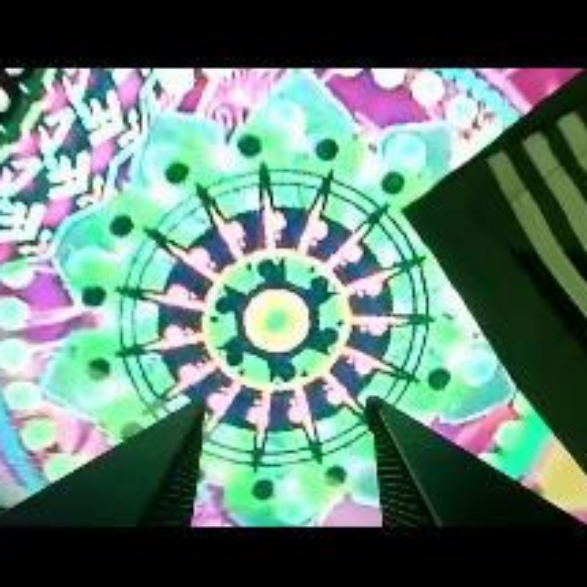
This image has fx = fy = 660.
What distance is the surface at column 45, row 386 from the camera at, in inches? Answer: It's 11.5 in away.
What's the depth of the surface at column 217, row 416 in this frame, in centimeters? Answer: That's 29.8 cm.
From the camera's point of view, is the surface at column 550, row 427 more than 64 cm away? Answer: No
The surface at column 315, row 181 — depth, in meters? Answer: 0.288 m or so.
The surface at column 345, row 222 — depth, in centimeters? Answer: I'd estimate 29.1 cm.
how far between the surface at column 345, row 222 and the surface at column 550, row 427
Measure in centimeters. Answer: Straight line: 13.5 cm.
